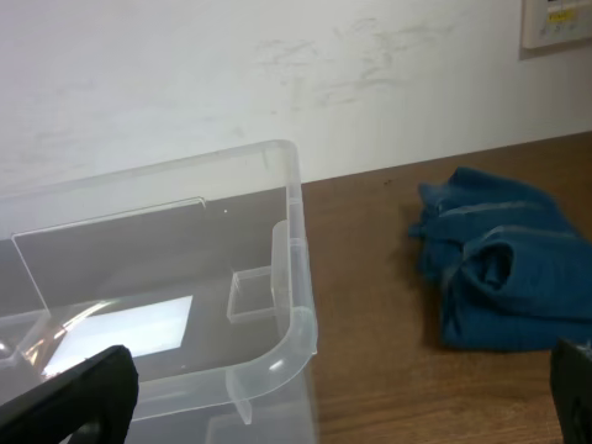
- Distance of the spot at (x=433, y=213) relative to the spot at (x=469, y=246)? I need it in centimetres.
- 7.7cm
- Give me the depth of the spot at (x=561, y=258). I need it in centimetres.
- 26.6cm
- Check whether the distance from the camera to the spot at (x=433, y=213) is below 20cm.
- No
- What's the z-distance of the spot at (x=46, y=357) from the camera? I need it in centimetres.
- 38.9cm
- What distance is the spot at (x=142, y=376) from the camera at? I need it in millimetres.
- 341mm
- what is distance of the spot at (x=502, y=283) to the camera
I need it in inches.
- 10.4in
